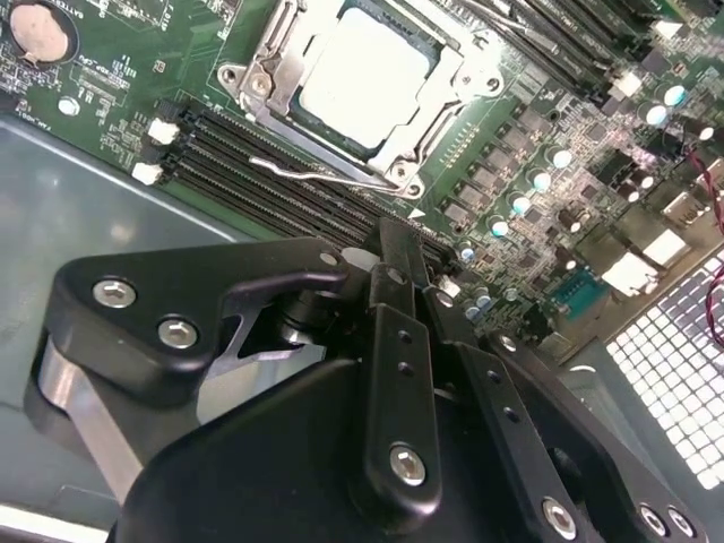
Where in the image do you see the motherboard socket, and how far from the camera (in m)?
(398, 169), 0.203 m

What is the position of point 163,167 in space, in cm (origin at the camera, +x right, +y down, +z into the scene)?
(-8.5, -4.3, 19.2)

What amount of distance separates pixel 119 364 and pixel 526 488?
0.213 ft

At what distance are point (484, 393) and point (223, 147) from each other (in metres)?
0.16

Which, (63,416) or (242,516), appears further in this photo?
(63,416)

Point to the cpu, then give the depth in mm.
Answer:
(364, 70), 177 mm

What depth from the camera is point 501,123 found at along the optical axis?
0.650 ft

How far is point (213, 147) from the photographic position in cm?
19.7

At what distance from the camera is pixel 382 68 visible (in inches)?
6.99

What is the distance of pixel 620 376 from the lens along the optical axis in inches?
8.16

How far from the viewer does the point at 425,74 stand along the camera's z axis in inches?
7.11

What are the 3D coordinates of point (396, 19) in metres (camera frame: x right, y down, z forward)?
(0.014, -0.096, 0.173)

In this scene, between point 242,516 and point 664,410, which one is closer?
point 242,516

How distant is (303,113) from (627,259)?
0.525ft

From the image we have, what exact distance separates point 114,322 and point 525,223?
20.1cm

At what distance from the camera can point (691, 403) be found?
17.6 centimetres

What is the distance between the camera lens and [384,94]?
7.21 inches

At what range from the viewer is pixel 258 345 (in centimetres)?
10.8

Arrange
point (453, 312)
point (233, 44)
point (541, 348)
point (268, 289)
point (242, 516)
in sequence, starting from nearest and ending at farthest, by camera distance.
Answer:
point (242, 516) < point (268, 289) < point (453, 312) < point (233, 44) < point (541, 348)
